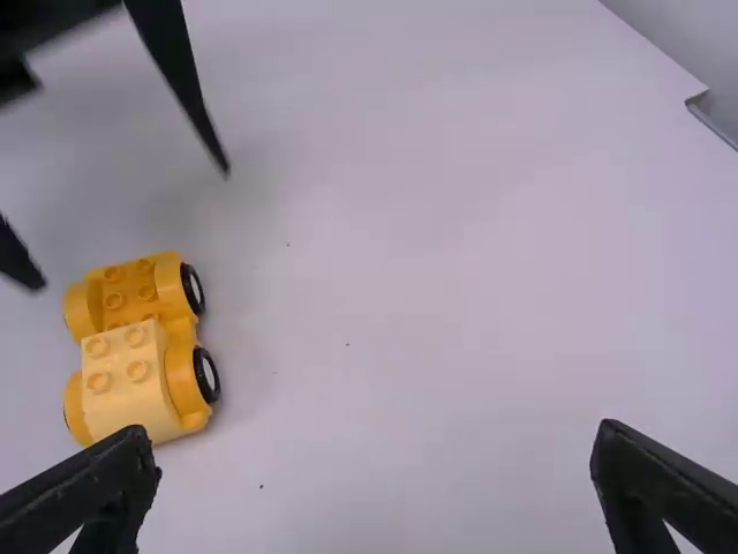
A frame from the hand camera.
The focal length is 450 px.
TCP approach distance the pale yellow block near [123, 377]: 8.2 cm.
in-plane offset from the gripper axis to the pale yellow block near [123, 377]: Left by 10.5 cm, down by 4.6 cm.
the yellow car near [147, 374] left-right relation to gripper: Left.
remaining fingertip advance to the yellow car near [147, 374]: 8.2 cm.
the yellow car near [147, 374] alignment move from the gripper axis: Left by 9.5 cm, down by 4.4 cm.
